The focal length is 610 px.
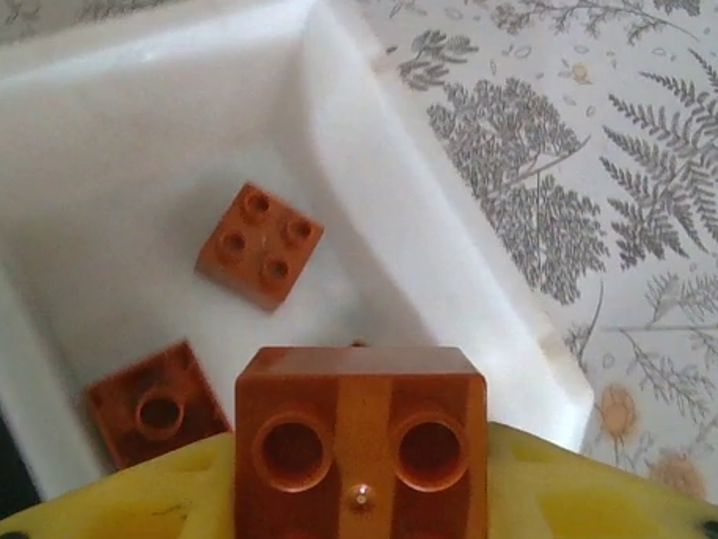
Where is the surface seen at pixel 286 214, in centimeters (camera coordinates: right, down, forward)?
(-2.4, -1.9, 20.7)

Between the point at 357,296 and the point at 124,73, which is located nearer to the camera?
the point at 124,73

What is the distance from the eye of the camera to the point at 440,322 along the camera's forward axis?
189 millimetres

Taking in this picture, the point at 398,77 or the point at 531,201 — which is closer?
the point at 398,77

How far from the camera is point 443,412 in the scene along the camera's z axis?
0.076 metres

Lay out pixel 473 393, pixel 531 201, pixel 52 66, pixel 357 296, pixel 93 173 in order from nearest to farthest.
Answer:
pixel 473 393 < pixel 52 66 < pixel 93 173 < pixel 357 296 < pixel 531 201

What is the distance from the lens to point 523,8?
0.982 ft

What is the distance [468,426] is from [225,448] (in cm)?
3.3

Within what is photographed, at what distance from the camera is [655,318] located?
273 mm

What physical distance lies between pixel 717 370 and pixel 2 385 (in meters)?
0.279

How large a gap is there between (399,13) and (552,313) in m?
0.150

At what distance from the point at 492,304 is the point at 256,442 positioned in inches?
3.95

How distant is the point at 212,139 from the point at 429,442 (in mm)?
162

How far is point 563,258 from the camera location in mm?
266

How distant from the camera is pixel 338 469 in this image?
0.250ft

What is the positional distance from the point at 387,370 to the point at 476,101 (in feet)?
0.722

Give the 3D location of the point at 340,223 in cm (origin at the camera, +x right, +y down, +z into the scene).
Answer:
(-0.7, -1.6, 21.7)

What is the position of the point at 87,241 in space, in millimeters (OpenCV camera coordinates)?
(-90, -9, 201)

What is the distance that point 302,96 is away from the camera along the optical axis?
19.9cm

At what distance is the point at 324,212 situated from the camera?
0.737 ft

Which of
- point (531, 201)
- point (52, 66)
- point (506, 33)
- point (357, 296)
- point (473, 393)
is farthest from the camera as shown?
point (506, 33)

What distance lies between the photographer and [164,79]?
16.3 centimetres

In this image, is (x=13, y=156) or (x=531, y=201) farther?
(x=531, y=201)
